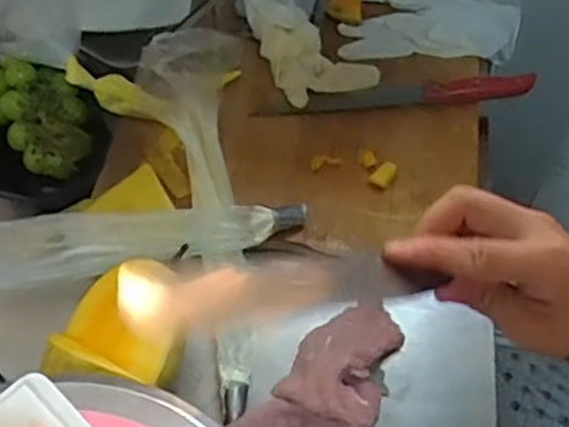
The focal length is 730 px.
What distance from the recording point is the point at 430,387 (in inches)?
22.85

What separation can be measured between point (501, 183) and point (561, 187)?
0.08m

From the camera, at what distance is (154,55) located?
64.6 centimetres

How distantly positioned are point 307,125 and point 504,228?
362 millimetres

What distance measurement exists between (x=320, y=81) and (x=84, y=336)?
345 millimetres

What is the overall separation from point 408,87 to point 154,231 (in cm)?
30.1

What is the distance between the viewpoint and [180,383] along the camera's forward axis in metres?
0.56

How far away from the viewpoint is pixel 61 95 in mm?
702

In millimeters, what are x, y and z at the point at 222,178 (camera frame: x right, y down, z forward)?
(-56, -31, 658)

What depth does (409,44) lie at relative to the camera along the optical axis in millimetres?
780

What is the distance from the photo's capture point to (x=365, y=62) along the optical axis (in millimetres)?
764

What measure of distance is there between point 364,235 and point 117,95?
0.887 feet

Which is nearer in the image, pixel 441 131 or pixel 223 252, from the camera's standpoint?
pixel 223 252

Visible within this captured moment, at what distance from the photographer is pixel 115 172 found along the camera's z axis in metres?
0.71

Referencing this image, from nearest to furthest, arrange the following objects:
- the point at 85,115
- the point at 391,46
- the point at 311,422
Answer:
the point at 311,422 < the point at 85,115 < the point at 391,46

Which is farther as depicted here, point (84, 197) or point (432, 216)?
point (84, 197)

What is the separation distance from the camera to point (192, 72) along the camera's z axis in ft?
2.26

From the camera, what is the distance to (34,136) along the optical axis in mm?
655

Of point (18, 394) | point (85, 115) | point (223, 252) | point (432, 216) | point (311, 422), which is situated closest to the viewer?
point (432, 216)

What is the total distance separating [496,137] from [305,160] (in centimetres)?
39.0

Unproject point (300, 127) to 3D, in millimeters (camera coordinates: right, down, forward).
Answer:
(15, -84, 718)

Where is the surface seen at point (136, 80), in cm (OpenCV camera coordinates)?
(-14.2, -12.7, 69.5)

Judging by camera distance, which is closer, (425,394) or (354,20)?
(425,394)
